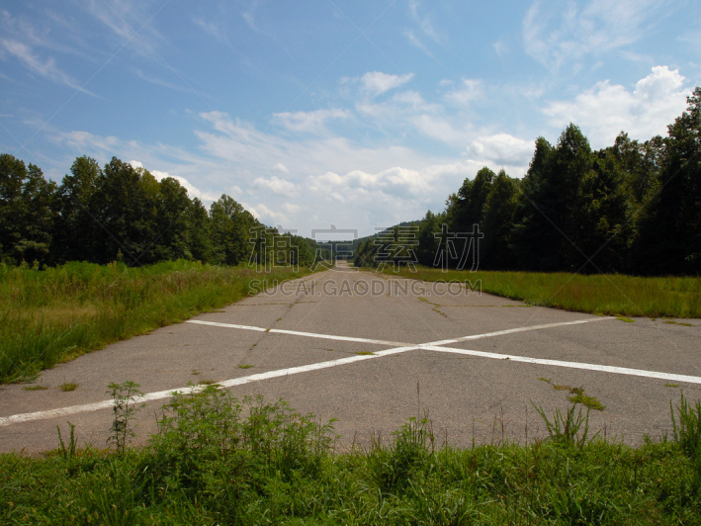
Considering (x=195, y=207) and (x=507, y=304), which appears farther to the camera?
(x=195, y=207)

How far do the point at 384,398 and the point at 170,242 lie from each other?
59502 mm

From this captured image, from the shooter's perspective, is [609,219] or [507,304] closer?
[507,304]

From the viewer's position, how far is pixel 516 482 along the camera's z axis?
8.29ft

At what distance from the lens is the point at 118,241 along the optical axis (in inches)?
2128

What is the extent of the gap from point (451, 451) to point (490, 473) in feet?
1.06

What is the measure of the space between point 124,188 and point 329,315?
182 ft

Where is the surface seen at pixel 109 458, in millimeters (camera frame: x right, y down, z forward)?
(-1704, 1384, 2830)

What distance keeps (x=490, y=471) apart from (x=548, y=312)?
33.3 ft

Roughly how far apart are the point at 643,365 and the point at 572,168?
36.6m

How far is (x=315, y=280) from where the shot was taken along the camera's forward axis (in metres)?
35.6

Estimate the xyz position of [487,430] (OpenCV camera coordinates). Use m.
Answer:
(1.25, 1.52, 3.49)

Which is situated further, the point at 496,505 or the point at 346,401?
the point at 346,401

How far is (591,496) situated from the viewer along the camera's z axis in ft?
7.54

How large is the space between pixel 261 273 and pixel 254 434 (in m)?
29.1

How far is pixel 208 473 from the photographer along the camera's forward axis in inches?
96.8

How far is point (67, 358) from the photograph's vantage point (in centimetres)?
618

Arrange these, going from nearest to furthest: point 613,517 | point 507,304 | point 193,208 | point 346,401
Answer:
point 613,517, point 346,401, point 507,304, point 193,208

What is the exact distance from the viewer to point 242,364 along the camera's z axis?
594 centimetres

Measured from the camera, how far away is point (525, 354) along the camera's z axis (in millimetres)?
6385

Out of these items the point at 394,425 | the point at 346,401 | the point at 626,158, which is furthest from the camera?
the point at 626,158

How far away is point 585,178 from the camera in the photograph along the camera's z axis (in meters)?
34.9

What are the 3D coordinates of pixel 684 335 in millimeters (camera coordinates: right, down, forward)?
(6832, 1488, 7718)
